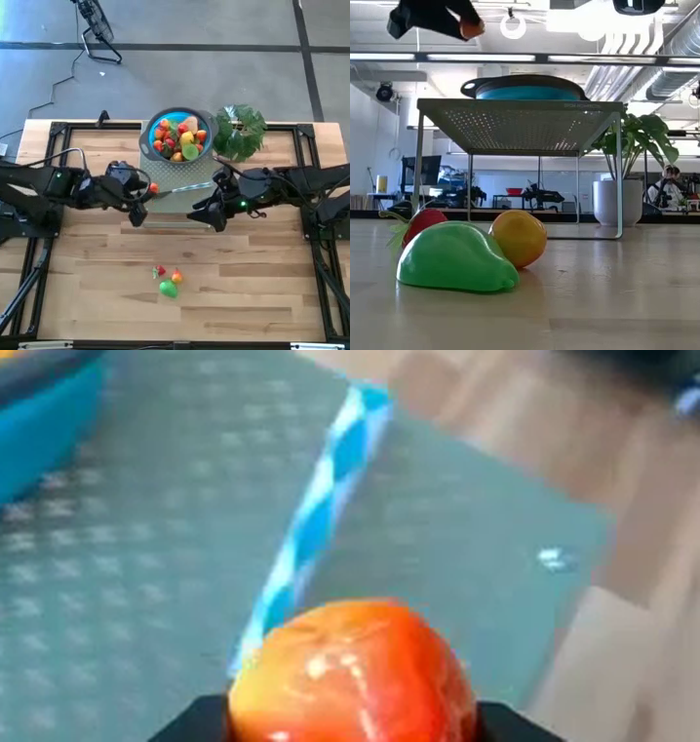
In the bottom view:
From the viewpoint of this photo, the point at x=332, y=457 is 0.270 metres away.
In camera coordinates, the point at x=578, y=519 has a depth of 0.285 metres.
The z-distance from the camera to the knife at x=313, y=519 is 0.252 metres.
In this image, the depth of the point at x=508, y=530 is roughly 0.275 metres.
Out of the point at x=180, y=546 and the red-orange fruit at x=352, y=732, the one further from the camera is the point at x=180, y=546.
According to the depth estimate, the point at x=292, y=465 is 0.270 metres from the camera.
